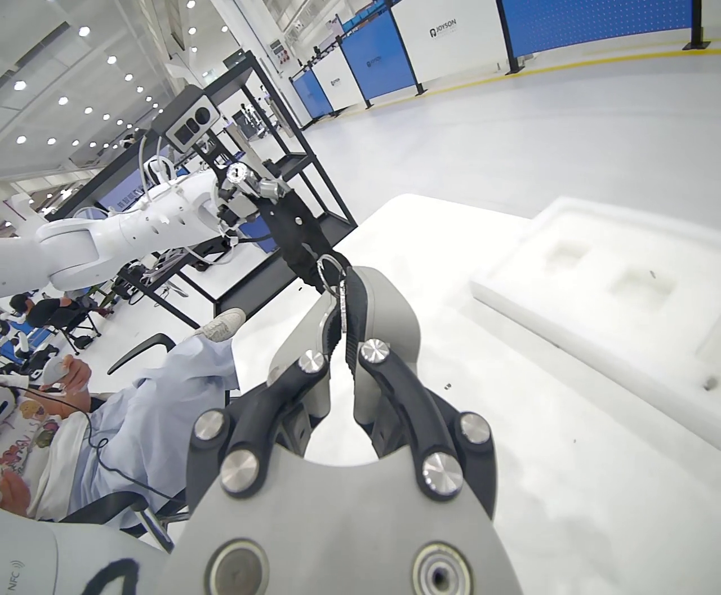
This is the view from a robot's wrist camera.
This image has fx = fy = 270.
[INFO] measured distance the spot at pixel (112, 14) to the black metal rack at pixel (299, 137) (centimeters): 575.0
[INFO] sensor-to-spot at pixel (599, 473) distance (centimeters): 21.7
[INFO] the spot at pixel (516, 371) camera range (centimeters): 31.1
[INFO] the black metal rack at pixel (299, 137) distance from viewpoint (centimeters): 95.6
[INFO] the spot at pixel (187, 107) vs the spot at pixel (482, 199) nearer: spot at pixel (187, 107)
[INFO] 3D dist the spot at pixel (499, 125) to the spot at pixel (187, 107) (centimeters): 263.9
